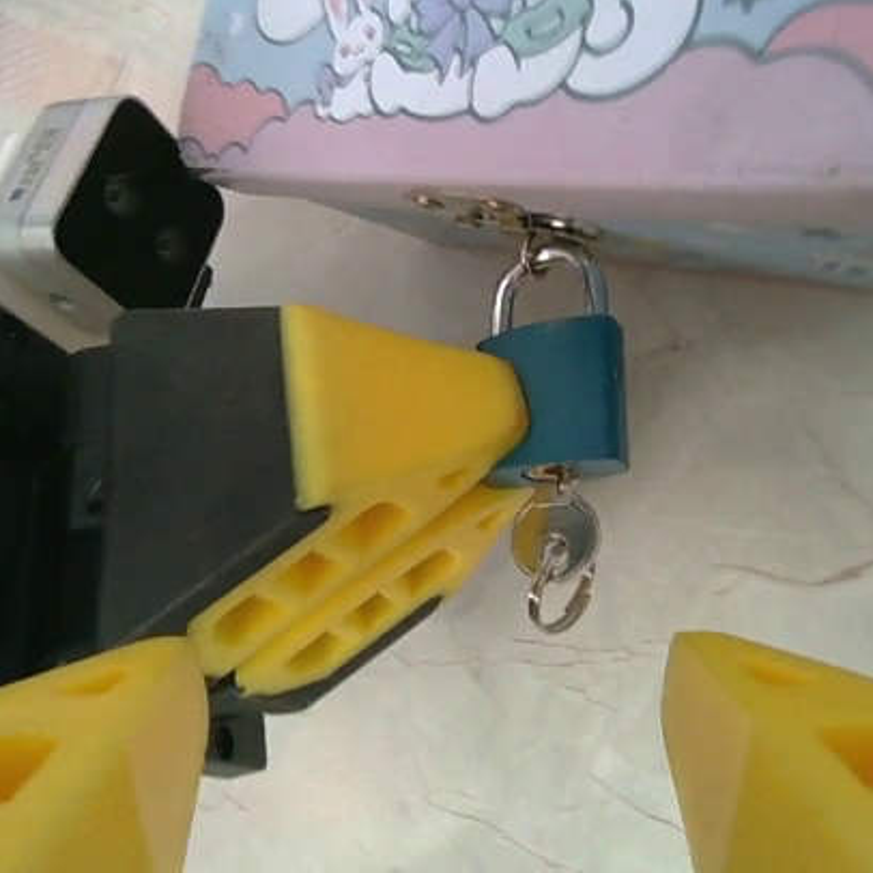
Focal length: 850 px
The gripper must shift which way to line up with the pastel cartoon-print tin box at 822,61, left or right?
right
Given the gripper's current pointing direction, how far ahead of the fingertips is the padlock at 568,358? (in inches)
2.0 inches
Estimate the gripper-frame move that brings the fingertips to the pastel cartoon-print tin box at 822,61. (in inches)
right: 1.5 inches, up: 2.5 inches, forward: 0.8 inches
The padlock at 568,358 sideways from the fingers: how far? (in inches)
right: 0.8 inches
